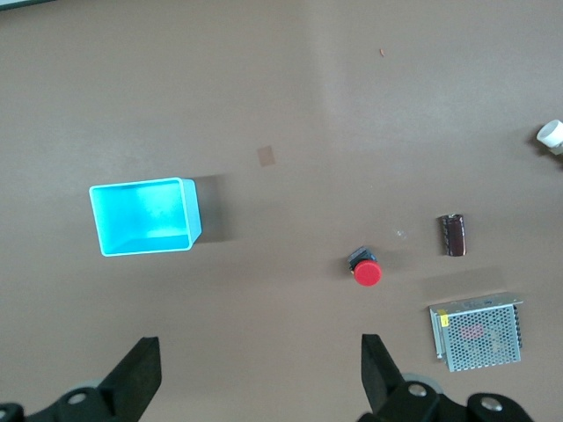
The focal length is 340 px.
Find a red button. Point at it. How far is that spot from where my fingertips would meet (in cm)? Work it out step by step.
Where the fingertips would meet: at (262, 343), depth: about 16.4 cm
Red button: at (368, 270), depth: about 48.2 cm
Ahead = object depth - fingertip depth = 48.2 - 16.4 = 31.8 cm
Right of the fingertips: about 12.9 cm
Down from the fingertips: about 1.6 cm
Straight-line distance = sqrt(ahead^2 + right^2 + down^2) = sqrt(31.8^2 + 12.9^2 + 1.6^2) = 34.4 cm
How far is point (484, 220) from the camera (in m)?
0.529
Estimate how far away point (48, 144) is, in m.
0.566
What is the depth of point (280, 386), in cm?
61.0
